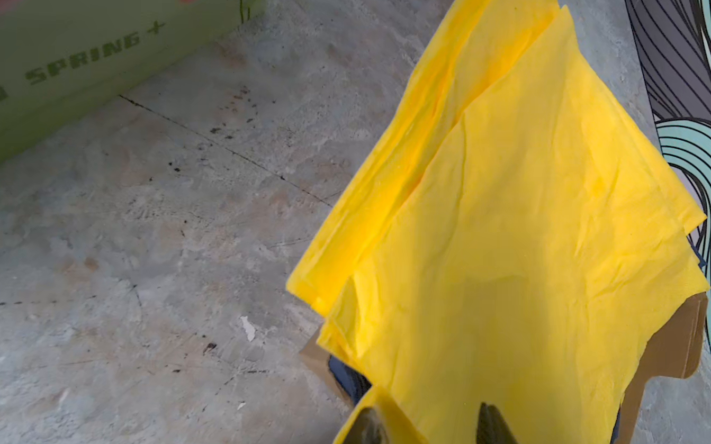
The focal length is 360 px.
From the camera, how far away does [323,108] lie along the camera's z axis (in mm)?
224

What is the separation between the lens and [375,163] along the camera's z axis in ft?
0.360

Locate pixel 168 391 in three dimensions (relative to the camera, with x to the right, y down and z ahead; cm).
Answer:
(-7.7, 6.8, 17.2)

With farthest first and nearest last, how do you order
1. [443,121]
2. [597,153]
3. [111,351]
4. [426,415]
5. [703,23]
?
1. [703,23]
2. [597,153]
3. [111,351]
4. [443,121]
5. [426,415]

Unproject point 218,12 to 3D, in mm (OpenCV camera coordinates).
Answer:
(-64, -96, 192)

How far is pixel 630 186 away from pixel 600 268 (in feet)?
0.176

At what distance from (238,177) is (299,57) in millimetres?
81

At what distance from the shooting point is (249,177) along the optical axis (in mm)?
202

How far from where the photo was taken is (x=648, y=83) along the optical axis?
0.387 meters

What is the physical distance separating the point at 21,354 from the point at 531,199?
22.2 cm

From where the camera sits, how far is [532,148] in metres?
0.171

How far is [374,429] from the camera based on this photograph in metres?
0.081

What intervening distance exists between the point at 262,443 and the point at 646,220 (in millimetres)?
249

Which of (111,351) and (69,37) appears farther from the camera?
(111,351)

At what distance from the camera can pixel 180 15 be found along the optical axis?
17.2 centimetres

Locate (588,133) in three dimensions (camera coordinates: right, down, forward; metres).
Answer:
(0.142, -0.051, 0.195)

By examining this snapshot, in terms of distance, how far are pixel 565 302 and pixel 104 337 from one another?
0.220 metres

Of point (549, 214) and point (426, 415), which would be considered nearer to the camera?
point (426, 415)

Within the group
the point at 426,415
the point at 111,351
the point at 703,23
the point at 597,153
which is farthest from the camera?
the point at 703,23

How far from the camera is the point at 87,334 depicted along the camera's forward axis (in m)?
0.169

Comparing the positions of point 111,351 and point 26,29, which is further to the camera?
point 111,351

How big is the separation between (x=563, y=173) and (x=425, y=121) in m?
0.115

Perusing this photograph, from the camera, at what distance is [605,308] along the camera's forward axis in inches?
7.81
